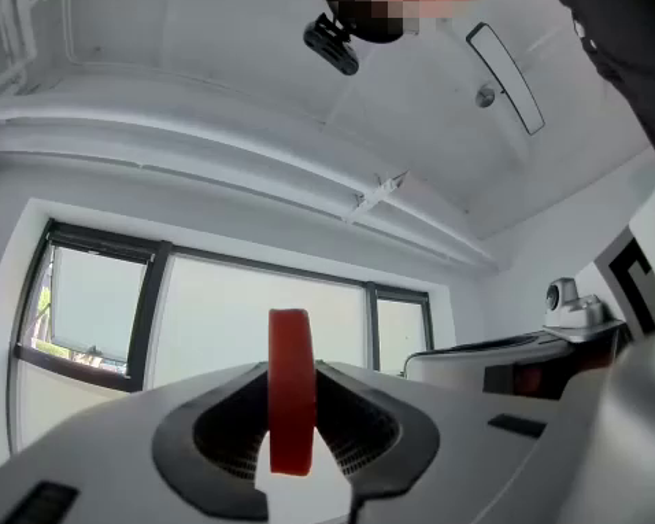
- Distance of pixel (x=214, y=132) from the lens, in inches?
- It's roughly 25.6 inches from the lens.
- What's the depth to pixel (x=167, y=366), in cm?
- Maybe 90.0 centimeters.
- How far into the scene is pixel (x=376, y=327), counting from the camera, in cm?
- 173.1 centimeters.
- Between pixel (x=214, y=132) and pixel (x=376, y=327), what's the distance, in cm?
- Close to 173.6 centimeters.
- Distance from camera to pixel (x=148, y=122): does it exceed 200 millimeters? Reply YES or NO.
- YES.
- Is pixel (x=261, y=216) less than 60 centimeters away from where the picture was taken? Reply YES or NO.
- NO.
